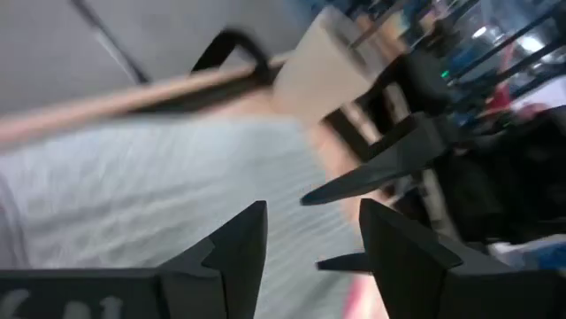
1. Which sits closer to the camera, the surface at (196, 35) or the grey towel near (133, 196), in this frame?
grey towel near (133, 196)
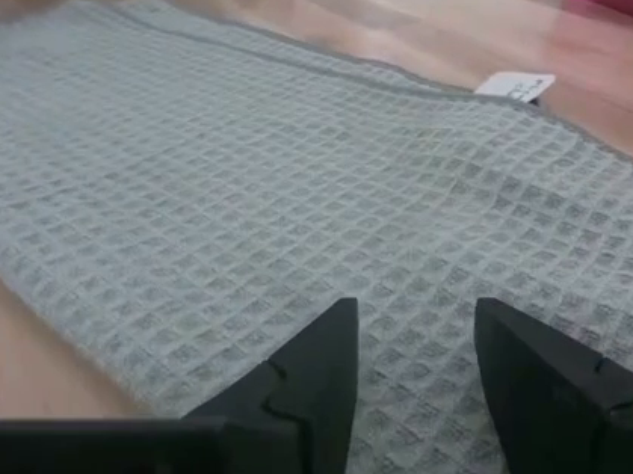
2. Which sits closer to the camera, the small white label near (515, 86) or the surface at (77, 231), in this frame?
surface at (77, 231)
